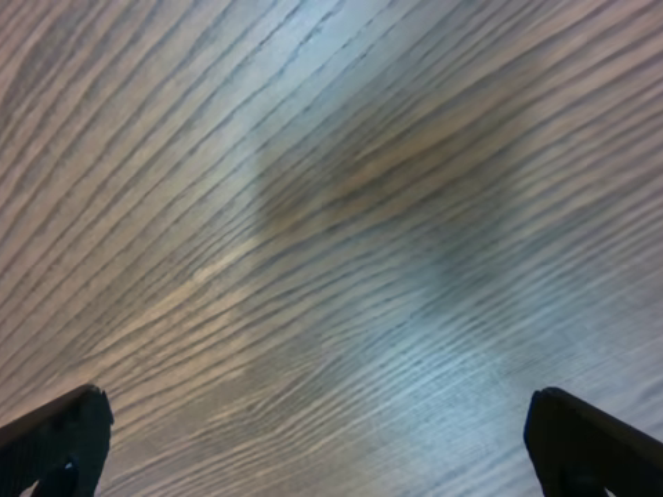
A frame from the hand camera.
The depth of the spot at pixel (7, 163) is 20.3 centimetres.
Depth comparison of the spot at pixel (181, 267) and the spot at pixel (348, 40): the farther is the spot at pixel (181, 267).
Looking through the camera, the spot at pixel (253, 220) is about 20.1 centimetres away.
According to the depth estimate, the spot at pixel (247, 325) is 22.0 centimetres from the camera.
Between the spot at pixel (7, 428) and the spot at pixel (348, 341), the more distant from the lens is the spot at pixel (348, 341).
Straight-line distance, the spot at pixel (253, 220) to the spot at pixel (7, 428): 13.8 centimetres.
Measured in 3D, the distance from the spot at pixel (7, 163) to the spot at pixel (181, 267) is 9.4 centimetres.
